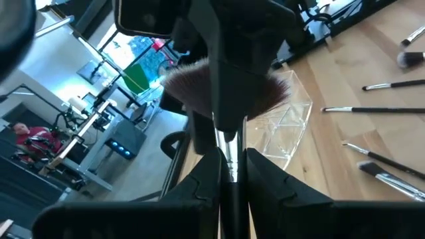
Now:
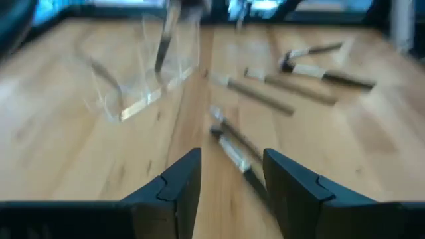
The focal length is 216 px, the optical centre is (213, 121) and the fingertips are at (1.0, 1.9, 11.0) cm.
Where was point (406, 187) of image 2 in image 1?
out of view
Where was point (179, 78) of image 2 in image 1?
[304, 127]
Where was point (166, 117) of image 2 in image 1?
[312, 169]
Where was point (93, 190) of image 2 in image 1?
out of view
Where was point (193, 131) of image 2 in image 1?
[344, 174]
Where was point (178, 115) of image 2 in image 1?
[322, 165]
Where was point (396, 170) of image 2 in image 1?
out of view
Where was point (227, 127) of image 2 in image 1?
[376, 157]
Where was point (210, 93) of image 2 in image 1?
[339, 128]
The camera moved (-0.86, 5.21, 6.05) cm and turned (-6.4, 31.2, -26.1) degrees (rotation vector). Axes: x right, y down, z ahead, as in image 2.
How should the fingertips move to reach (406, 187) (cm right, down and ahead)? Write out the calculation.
Match in image 1: out of view, so can't triangulate
Estimated depth ≈ 20.7 cm
Right of the camera ≈ 18.8 cm
Down from the camera ≈ 6.4 cm
Offset = (right, down, depth) - fingertips = (18.8, 6.4, 20.7) - (1.0, 1.9, 11.0) = (17.8, 4.5, 9.7) cm
Between the fingers? no
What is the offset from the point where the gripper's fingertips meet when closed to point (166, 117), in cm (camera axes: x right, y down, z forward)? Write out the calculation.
Match in image 1: (312, 169)
Lens distortion: small
With the camera's turn undone = (312, 169) rotated by (6.4, -31.2, 26.1) degrees = (168, 152)
Parallax in y = 152 - 117 = 35 px
Pixels from centre = 152 - 121 = 31 px
Depth = (focal length * move down - pixels from centre * move ahead) / parallax = (216 * 5.21 - 31 * 6.05) / 35 = (1125.36 - 187.55) / 35 = 937.81 / 35 = 26.8 cm
Right of the camera = (x - centre x) * depth / focal length = (166 - 213) * 26.8 / 216 = -5.8 cm
Down from the camera = (y - centre y) * depth / focal length = (117 - 121) * 26.8 / 216 = -0.5 cm
Offset = (right, down, depth) - fingertips = (-5.8, -0.5, 26.8) - (1.0, 1.9, 11.0) = (-6.8, -2.4, 15.8) cm
Between the fingers? no
